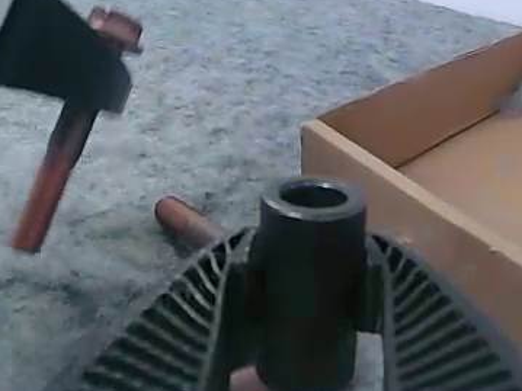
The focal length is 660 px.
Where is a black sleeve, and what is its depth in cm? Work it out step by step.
Pixel: (308, 319)
Edges: (249, 287), (367, 287)
Apparent size = 367 - 249 = 118 px
Physical size ~ 2.1 cm
Distance = focal length * physical size / apparent size = 660 * 2.1 / 118 = 11.7 cm
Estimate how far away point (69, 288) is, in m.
0.203
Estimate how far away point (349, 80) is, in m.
0.328
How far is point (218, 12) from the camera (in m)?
0.400
